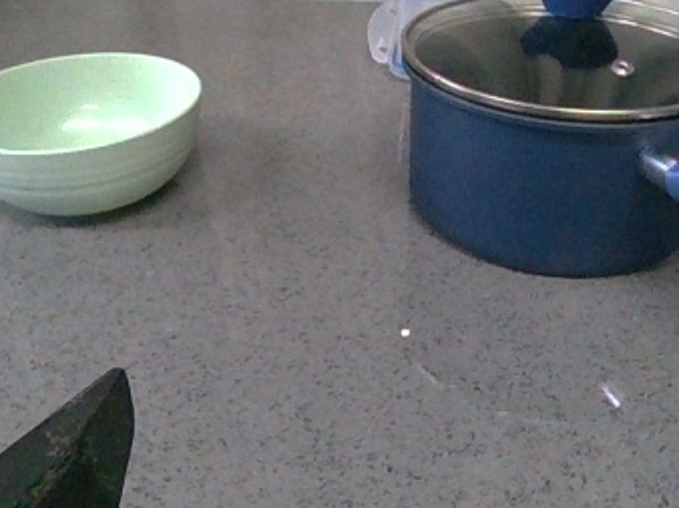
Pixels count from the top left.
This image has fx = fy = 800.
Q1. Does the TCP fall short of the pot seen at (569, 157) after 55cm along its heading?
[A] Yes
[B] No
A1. B

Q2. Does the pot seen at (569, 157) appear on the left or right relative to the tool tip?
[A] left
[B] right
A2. B

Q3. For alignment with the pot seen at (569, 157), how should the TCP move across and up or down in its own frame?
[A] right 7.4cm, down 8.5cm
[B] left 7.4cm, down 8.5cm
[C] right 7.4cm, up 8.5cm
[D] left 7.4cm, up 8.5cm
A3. A

